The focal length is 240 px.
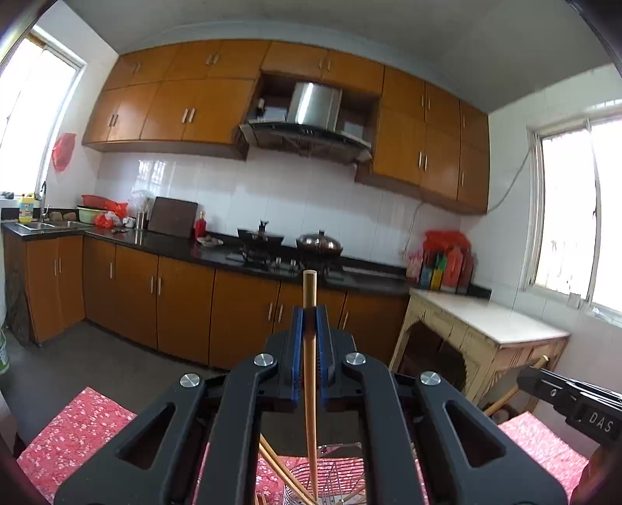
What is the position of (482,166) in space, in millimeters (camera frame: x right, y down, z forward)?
(1463, -738, 1564)

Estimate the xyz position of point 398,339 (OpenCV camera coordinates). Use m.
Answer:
(0.549, 0.546, 1.367)

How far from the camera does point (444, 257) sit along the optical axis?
5.736 ft

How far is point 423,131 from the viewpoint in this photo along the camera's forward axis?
1.484m

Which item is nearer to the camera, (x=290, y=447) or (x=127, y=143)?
(x=290, y=447)

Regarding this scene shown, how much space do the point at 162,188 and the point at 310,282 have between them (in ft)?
6.912

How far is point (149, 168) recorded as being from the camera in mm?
1680

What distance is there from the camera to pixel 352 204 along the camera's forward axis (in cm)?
187.1

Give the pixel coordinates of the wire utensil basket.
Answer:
(334, 482)

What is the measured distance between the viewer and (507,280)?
1300mm

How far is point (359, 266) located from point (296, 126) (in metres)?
1.162

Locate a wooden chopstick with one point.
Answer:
(310, 373)

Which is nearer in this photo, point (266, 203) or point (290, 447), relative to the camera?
point (290, 447)

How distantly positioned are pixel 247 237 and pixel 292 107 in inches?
37.80

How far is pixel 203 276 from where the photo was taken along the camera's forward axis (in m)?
1.257

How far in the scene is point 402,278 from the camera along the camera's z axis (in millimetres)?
1832

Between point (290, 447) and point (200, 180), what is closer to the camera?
point (290, 447)

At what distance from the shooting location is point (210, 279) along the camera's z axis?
4.146 feet

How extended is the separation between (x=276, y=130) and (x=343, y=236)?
0.955 metres
